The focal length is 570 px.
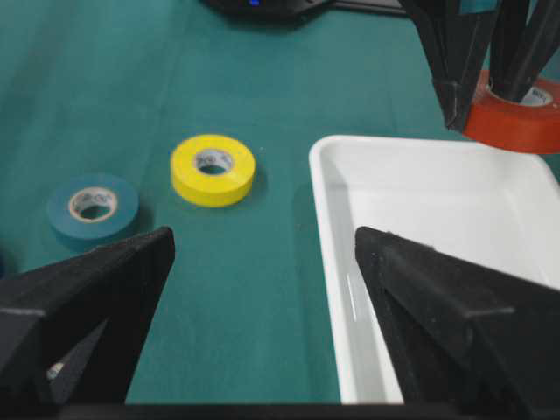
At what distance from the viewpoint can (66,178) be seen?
1.588ft

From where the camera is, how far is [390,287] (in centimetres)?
12.7

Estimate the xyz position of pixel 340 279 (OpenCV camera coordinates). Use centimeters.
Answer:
(4.5, 4.4, 40.7)

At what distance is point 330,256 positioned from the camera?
16.02 inches

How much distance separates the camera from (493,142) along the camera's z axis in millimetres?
282

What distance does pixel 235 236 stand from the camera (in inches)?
18.28

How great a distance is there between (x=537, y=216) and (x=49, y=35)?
53.3 cm

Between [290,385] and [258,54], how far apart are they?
0.399m

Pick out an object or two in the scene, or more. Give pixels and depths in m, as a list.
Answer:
- case [420, 201]: 0.519 m

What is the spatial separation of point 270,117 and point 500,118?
0.324m

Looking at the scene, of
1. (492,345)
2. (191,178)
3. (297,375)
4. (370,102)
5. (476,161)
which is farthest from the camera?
(370,102)

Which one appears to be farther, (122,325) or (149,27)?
(149,27)

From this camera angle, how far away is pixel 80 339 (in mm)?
98

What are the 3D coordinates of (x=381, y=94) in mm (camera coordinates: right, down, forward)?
(113, -136, 625)

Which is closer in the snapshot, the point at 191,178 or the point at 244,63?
the point at 191,178

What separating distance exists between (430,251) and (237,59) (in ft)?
1.808

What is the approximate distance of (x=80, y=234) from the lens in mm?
423

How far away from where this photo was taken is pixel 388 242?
130 mm
